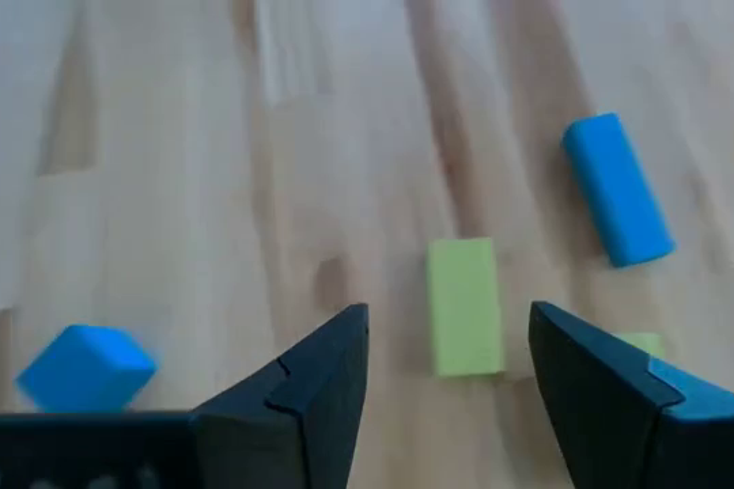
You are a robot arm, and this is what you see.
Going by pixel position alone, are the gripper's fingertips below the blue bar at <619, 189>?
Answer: yes
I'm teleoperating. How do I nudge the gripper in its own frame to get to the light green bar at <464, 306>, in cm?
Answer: right by 1.4 cm, down by 3.9 cm and forward by 7.9 cm
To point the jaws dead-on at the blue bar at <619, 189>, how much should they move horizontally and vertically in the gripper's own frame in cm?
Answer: right by 8.9 cm and up by 0.8 cm
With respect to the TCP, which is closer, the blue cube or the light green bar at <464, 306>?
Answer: the light green bar
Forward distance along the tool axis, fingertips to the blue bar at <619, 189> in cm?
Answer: approximately 10.8 cm
